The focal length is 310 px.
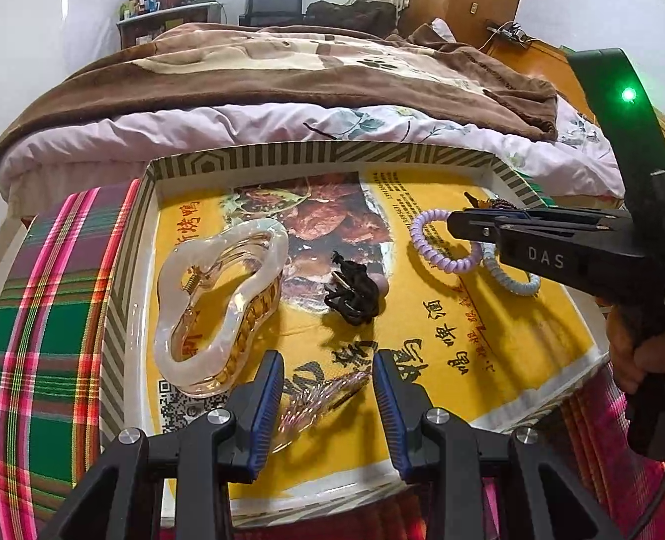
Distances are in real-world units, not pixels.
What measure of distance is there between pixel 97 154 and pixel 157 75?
11.53 inches

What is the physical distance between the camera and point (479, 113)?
2.227 ft

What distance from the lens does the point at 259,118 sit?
0.45 meters

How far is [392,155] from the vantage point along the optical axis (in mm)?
254

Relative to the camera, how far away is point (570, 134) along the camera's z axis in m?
0.77

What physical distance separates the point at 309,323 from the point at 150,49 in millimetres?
971

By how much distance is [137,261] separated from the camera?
0.15m

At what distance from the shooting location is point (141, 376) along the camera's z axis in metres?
0.13

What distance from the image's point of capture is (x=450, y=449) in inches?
2.38

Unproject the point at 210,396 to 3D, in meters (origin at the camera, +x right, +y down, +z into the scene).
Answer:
(-0.057, 0.059, 0.126)

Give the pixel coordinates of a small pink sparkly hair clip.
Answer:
(321, 401)

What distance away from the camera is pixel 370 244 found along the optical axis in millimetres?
202

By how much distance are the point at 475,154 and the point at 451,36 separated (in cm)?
185.8

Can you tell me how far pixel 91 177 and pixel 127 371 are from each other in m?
0.49

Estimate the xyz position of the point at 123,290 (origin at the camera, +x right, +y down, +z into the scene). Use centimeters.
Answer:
(-10.8, 1.0, 13.1)

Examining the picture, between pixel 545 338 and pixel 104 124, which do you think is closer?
pixel 545 338

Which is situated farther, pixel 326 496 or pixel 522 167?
pixel 522 167

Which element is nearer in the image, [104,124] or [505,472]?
[505,472]
